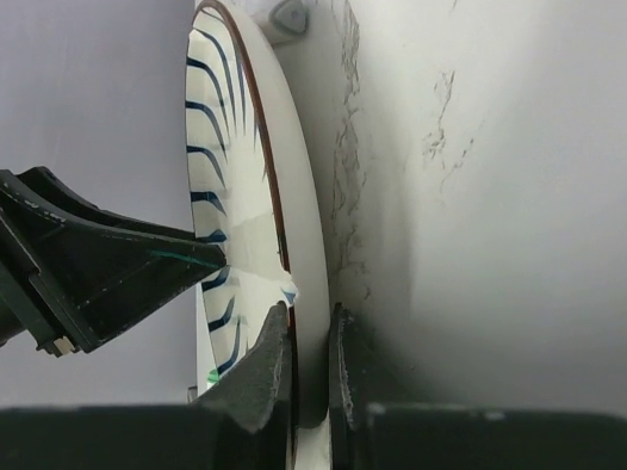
pixel (560, 218) depth estimate	0.075 metres
farther item, pixel (503, 284) vs pixel (162, 39)	pixel (162, 39)
nearer item, pixel (575, 141) vs pixel (417, 286)	pixel (575, 141)
distance camera to pixel (99, 357)	0.510 metres
pixel (513, 222) observed depth	0.085 metres
pixel (575, 141)–pixel (560, 218) distance	0.012 metres
